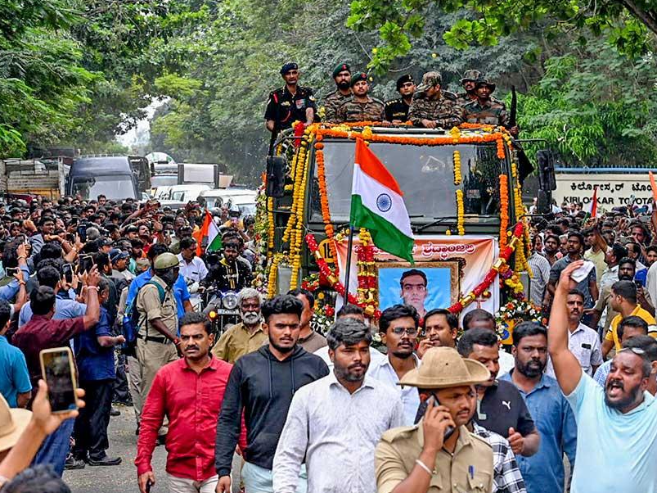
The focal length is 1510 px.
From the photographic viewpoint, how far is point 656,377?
8.44 metres

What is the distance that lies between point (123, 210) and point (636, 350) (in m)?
24.3

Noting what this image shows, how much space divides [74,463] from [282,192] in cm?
297

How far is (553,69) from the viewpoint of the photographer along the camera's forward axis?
42.7m

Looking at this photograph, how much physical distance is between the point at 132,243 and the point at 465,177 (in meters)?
5.03

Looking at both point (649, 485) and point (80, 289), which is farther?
point (80, 289)

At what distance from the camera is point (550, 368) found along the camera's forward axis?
9.24 m

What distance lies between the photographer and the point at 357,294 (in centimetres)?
1250

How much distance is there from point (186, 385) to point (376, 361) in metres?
1.12

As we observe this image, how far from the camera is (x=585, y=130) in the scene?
137 ft

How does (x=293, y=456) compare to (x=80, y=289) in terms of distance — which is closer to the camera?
(x=293, y=456)

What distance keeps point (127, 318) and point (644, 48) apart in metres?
16.4

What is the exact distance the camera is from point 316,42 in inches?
1899

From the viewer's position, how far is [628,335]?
963cm

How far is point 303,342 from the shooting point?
33.0ft

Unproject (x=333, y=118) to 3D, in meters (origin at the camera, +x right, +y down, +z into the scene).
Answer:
(0.05, -1.19, 13.98)

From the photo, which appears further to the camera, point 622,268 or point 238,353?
point 622,268

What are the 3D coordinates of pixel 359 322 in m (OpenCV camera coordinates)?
(0.15, 0.37, 7.41)

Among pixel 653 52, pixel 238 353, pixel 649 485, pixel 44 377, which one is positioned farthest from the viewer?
pixel 653 52

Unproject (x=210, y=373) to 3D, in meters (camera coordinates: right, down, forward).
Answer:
(-0.68, 0.73, 8.75)

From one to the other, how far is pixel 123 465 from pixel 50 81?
17583 millimetres

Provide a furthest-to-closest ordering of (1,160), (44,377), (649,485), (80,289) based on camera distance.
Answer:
(1,160), (80,289), (649,485), (44,377)

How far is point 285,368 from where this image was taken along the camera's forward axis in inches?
325
